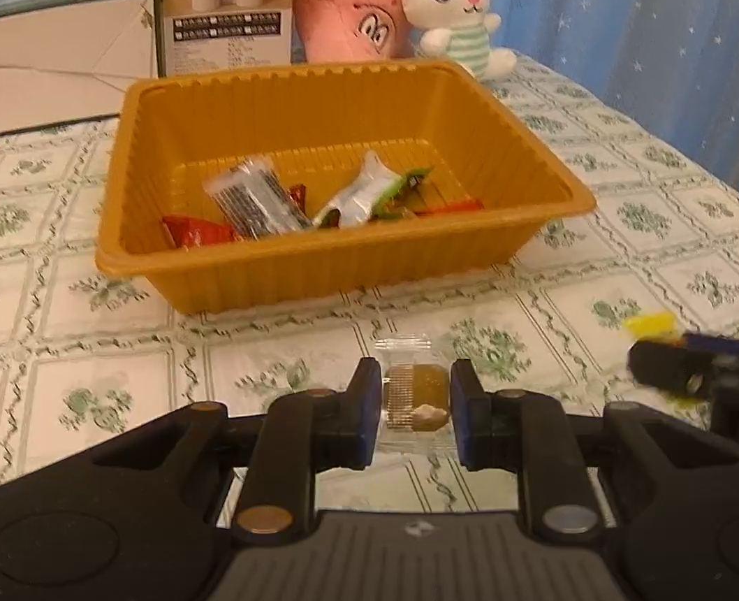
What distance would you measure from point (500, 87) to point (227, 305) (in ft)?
1.49

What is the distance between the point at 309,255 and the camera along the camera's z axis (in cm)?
25.8

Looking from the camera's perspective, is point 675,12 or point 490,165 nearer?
point 490,165

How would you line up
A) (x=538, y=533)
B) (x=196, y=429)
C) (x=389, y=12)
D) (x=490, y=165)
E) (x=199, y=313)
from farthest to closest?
(x=389, y=12) > (x=490, y=165) > (x=199, y=313) > (x=196, y=429) > (x=538, y=533)

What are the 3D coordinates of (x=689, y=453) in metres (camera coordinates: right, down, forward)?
(0.054, 0.028, 0.075)

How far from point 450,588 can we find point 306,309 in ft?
0.81

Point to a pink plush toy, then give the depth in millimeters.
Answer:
[348, 4], 481 millimeters

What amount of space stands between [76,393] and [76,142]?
0.29 meters

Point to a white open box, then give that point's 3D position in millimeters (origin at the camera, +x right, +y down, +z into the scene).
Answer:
(40, 70), at (-327, -209, 397)

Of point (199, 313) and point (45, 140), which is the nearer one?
point (199, 313)

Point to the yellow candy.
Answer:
(648, 325)

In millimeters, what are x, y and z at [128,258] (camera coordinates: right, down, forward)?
(-109, -17, 218)

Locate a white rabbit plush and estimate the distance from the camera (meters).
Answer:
(459,4), 0.474 meters

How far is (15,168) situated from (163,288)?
0.881 feet

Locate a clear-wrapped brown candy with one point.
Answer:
(417, 399)

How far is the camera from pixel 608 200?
400mm

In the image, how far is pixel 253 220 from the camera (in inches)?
11.74

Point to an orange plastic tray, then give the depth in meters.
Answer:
(501, 119), 0.346 meters

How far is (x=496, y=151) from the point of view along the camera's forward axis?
35.3 cm

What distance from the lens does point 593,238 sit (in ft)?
1.18

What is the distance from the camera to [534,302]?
30.7cm

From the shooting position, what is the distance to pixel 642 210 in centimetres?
39.6

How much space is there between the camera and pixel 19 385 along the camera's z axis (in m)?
0.23
